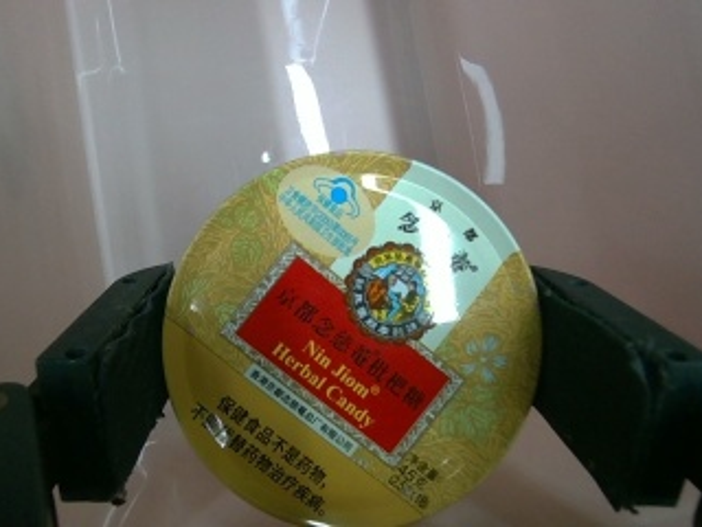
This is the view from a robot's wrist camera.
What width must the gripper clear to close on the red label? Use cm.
1.4 centimetres

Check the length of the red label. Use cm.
3.3 centimetres

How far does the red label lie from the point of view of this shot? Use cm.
8.1 centimetres

